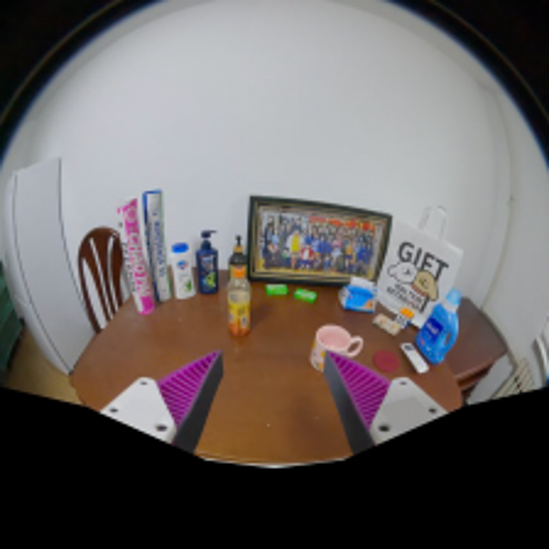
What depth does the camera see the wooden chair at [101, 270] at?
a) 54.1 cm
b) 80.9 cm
b) 80.9 cm
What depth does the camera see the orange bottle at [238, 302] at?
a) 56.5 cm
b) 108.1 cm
a) 56.5 cm
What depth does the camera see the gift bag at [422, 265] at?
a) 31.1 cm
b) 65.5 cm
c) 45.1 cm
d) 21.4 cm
b) 65.5 cm
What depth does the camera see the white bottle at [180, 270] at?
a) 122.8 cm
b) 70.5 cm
b) 70.5 cm
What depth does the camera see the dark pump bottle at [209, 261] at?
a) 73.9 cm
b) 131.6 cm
a) 73.9 cm
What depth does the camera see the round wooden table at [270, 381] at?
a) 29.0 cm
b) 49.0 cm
b) 49.0 cm
